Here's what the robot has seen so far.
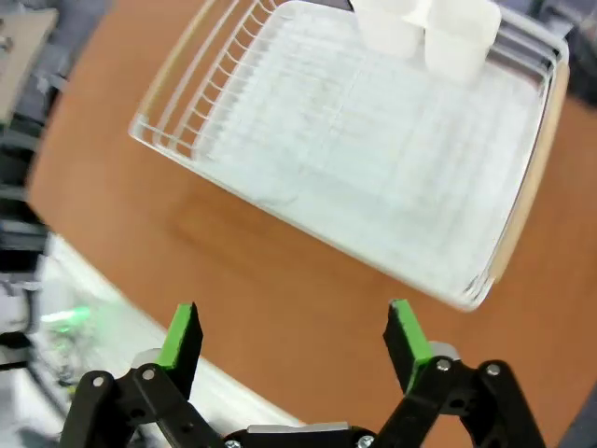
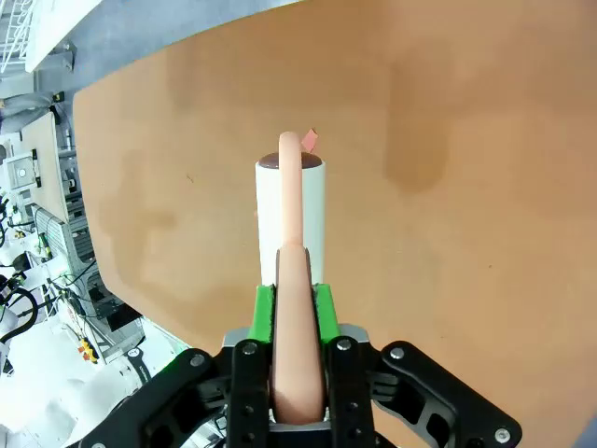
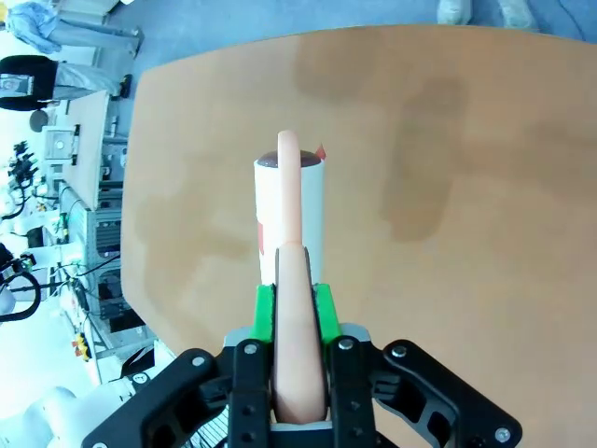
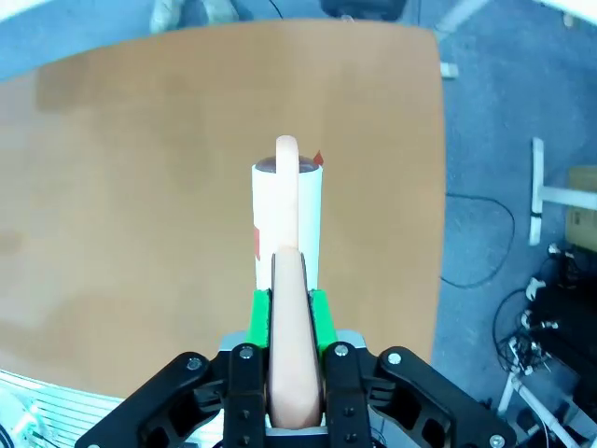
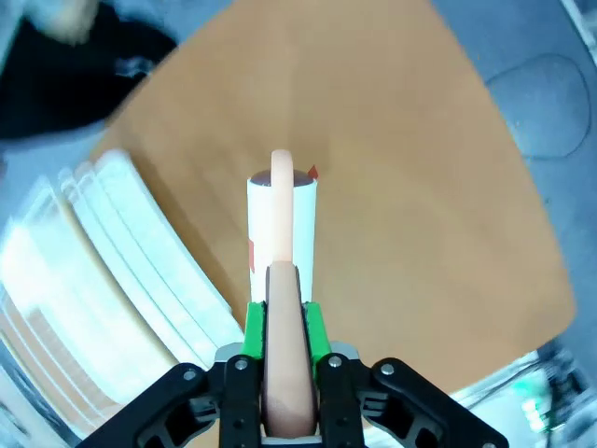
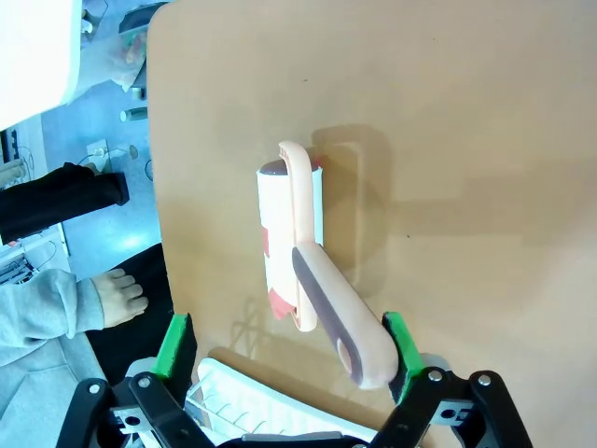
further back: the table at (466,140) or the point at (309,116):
The point at (309,116).
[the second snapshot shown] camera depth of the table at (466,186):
284 mm.
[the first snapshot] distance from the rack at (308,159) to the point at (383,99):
134 mm.
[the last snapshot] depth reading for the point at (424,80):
192 mm.
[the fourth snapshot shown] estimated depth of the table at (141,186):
447 mm.
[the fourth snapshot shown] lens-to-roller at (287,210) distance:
176 mm.
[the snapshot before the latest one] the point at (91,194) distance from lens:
446 mm.
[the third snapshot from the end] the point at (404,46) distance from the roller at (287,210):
366 mm.
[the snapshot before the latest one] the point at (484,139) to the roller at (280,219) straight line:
272 mm.
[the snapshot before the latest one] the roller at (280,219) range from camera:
170 mm.
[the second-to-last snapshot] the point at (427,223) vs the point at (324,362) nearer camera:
The point at (324,362).
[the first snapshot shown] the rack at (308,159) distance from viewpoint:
464 mm.
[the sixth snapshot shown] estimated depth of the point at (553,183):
169 mm.
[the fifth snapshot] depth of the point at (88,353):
598 mm.
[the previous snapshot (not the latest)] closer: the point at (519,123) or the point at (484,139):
The point at (484,139).
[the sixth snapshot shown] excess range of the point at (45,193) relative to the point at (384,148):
1193 mm.
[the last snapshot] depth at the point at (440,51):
180 mm.
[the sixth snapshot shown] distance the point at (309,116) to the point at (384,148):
61 mm.
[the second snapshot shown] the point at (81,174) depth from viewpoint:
812 mm.
